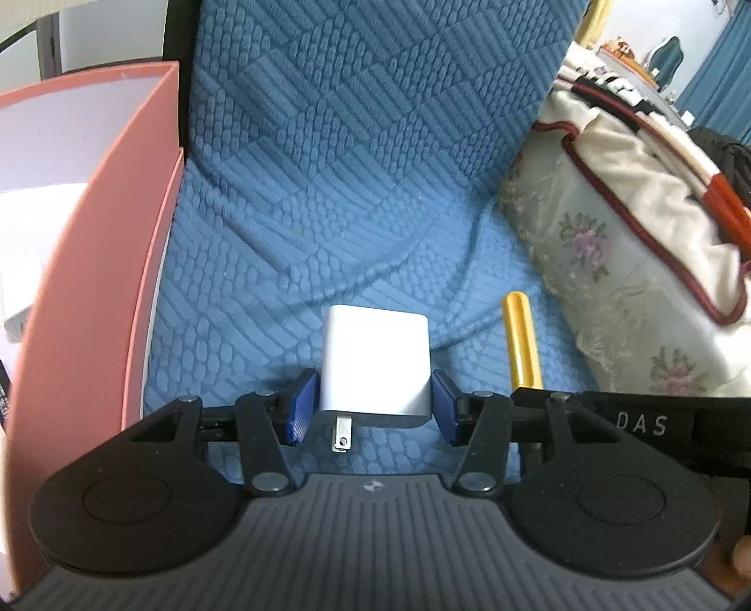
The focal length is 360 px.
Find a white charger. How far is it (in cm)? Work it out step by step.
Location: (376, 353)
Edges: (321, 379), (430, 376)
Span in pixels = √((430 - 321)² + (379 - 376)²) = 109 px
Actual span ≈ 4.5 cm
Depth = focal length · actual span / span in pixels = 360 · 4.5 / 109 = 14.9 cm
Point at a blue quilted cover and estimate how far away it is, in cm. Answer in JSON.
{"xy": [356, 134], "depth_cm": 32.0}
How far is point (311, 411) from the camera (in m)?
0.13
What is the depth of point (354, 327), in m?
0.15
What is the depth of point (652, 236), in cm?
25.3
